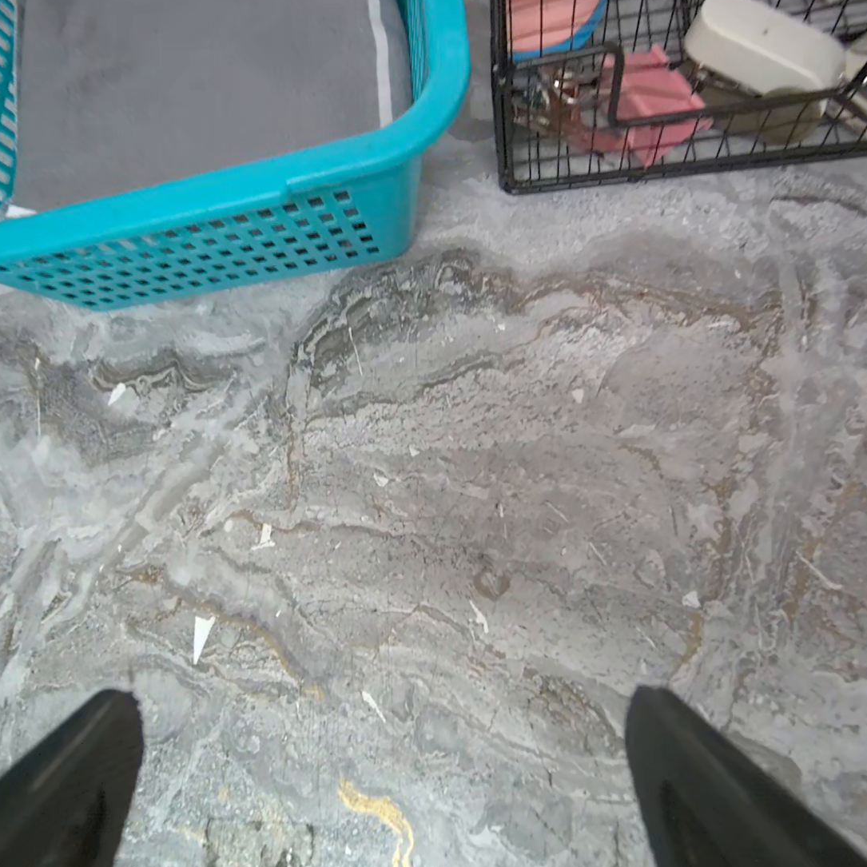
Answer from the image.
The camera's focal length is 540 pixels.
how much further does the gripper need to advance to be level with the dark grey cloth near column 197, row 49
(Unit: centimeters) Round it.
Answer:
26 centimeters
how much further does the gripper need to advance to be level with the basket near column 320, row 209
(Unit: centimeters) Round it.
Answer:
17 centimeters
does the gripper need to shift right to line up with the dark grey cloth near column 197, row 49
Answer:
no
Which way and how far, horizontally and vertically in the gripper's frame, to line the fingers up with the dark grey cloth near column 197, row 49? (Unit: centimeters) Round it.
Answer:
11 centimeters left; 12 centimeters up
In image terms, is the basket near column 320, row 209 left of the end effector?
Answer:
yes
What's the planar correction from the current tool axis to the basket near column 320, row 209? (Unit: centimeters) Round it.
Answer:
3 centimeters left; 6 centimeters up
